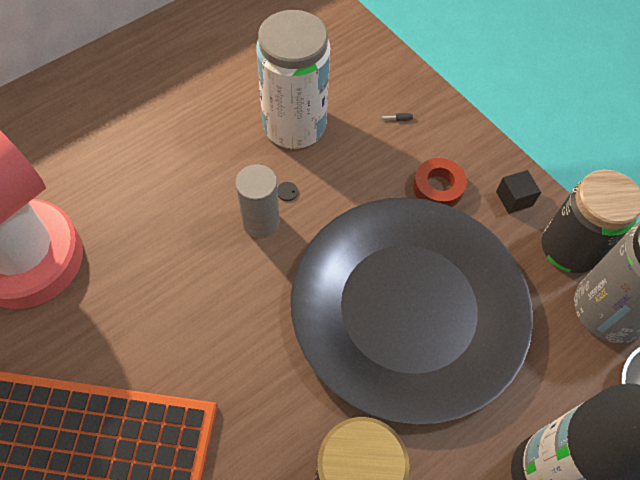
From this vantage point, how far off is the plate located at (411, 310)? 69.5 cm
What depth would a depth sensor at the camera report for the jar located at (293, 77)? 67.5 cm
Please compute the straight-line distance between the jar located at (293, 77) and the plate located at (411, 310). 27.4 cm
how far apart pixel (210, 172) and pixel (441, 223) 27.6 cm
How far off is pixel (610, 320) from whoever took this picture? 64.9 cm
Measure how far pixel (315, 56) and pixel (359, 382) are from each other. 33.1 cm
